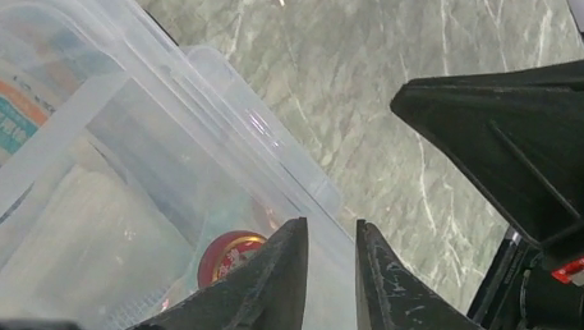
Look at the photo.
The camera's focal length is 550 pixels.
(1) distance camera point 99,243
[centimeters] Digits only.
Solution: 25.8
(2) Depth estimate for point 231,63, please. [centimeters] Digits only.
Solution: 29.1
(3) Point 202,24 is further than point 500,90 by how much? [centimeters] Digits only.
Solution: 9.1
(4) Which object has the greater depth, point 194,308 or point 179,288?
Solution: point 179,288
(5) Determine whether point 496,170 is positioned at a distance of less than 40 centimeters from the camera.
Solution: Yes
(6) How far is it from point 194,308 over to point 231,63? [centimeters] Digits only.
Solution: 21.7
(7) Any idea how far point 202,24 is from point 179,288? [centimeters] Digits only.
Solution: 13.2
